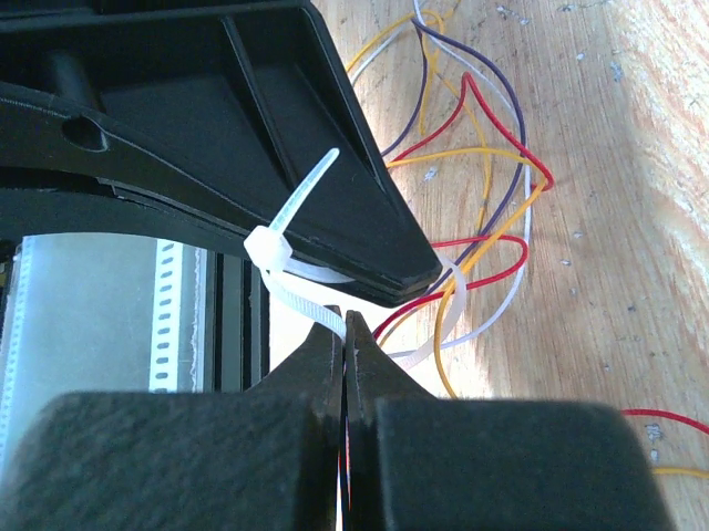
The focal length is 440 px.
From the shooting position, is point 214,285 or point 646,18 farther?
point 214,285

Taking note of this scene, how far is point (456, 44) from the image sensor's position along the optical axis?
0.20 metres

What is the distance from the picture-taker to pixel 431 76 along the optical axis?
0.22 meters

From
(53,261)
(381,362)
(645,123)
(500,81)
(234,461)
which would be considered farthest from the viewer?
(53,261)

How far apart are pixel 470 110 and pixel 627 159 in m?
0.07

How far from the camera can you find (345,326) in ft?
0.40

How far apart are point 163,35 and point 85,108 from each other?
2.8 cm

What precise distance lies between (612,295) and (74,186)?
168mm

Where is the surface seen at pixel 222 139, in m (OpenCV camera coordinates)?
(-0.032, -0.031, 0.104)

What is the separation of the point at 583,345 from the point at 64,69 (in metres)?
0.17

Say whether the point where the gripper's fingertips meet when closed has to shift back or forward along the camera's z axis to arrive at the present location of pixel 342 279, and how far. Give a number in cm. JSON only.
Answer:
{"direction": "back", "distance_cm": 4.6}

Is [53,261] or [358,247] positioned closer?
[358,247]

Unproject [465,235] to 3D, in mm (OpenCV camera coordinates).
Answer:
(48, -15, 191)

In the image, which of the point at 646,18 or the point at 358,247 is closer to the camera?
the point at 358,247

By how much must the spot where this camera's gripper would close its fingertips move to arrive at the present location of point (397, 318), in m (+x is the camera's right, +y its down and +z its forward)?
(0.024, 0.006, 0.057)

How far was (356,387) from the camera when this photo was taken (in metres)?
0.08

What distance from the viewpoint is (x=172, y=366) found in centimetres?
31.1

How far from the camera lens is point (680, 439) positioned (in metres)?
0.14

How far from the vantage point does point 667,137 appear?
15.0cm

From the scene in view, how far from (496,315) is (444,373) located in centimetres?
3.4

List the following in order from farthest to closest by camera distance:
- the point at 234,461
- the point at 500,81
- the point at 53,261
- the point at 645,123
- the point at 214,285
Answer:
1. the point at 53,261
2. the point at 214,285
3. the point at 500,81
4. the point at 645,123
5. the point at 234,461

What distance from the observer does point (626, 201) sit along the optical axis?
15.5 centimetres

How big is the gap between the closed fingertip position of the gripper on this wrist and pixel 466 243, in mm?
73

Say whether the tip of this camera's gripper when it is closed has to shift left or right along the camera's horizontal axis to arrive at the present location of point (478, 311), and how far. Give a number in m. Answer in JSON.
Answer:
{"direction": "right", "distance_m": 0.056}

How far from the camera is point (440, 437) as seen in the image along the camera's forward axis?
0.03 m

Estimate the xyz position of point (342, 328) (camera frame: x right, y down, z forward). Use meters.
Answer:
(-0.004, 0.017, 0.121)

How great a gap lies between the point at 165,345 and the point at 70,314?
0.607ft
